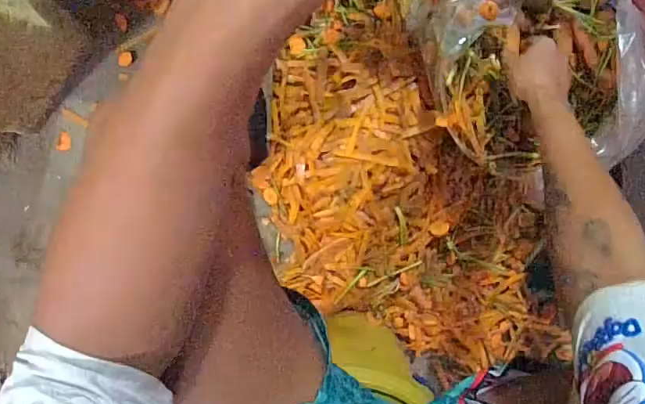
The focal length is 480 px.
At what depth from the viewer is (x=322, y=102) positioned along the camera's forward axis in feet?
2.35

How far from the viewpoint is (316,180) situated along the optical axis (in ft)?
2.44

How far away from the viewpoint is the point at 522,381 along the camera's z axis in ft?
1.51

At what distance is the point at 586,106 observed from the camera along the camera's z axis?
0.61 meters

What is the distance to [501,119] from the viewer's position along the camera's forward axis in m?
0.64

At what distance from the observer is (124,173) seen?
0.20 metres

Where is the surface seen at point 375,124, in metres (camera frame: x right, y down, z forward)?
(0.074, -0.109, 0.674)

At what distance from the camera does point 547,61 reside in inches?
20.11

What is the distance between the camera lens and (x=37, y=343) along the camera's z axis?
0.720 feet

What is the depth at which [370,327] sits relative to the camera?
79.6 centimetres
